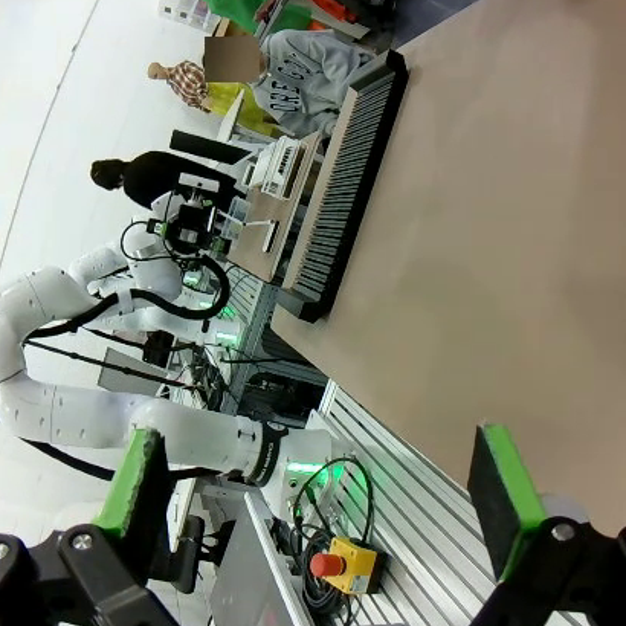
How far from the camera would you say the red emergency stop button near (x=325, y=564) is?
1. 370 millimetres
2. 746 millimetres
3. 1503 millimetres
2
